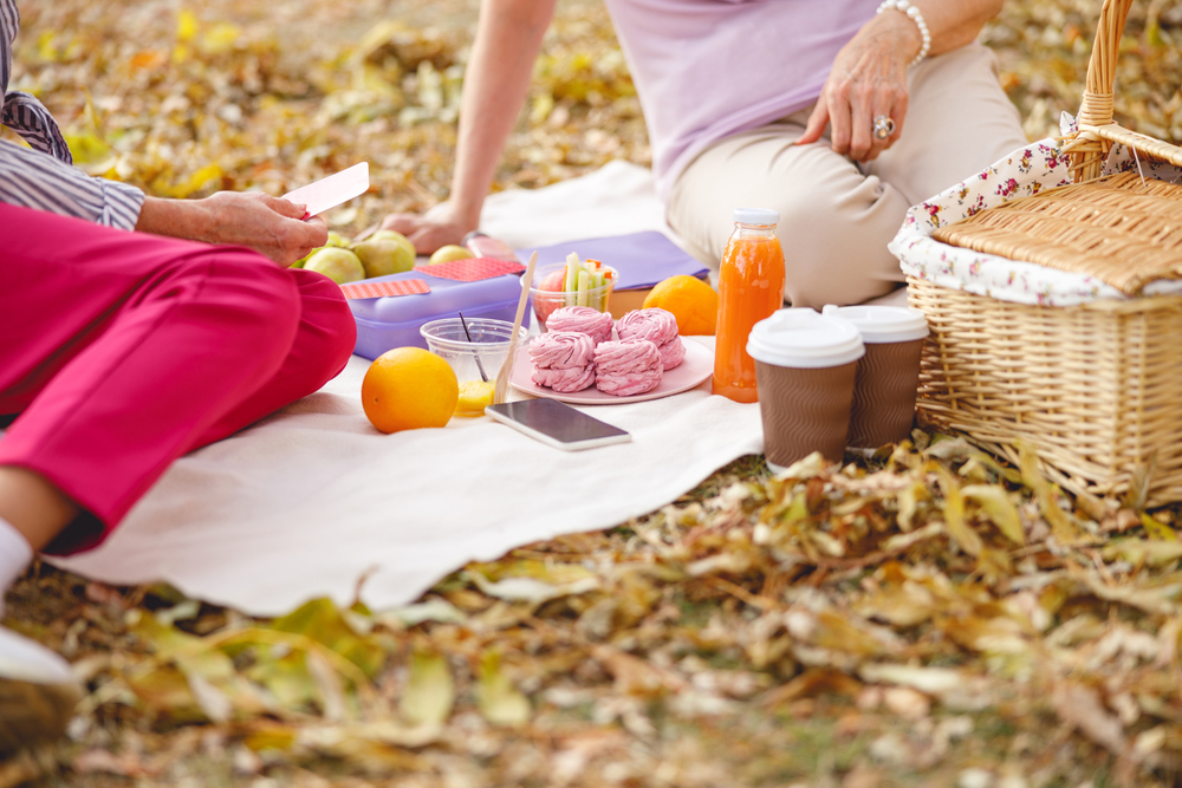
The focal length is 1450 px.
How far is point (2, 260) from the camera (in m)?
1.184
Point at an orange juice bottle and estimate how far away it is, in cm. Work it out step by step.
Position in the image: (745, 298)
Edge pixels: (728, 397), (761, 208)
Apparent size = sqrt((761 - 728)**2 + (397 - 208)**2) = 192 px
Real size ~ 18.7 cm
Depth = focal length * real size / apparent size = 1450 * 18.7 / 192 = 141.2 cm
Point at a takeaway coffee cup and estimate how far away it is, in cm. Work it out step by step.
Position in the image: (804, 383)
Edge pixels: (800, 458), (805, 308)
Apparent size = sqrt((805 - 800)**2 + (458 - 308)**2) = 150 px
Real size ~ 13.2 cm
Depth = focal length * real size / apparent size = 1450 * 13.2 / 150 = 127.6 cm
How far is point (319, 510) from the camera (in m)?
1.226
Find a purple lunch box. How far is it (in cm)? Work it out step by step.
Position in the image: (427, 308)
Edge pixels: (358, 325), (519, 290)
Apparent size = sqrt((519 - 358)**2 + (325 - 290)**2) = 165 px
Real size ~ 17.8 cm
Depth = focal length * real size / apparent size = 1450 * 17.8 / 165 = 156.4 cm
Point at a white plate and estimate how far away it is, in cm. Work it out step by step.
Position in the image: (597, 397)
Edge pixels: (514, 388), (713, 371)
Apparent size = sqrt((713 - 514)**2 + (388 - 371)**2) = 200 px
Real size ~ 20.7 cm
Depth = focal length * real size / apparent size = 1450 * 20.7 / 200 = 150.1 cm
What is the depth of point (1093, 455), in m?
1.232
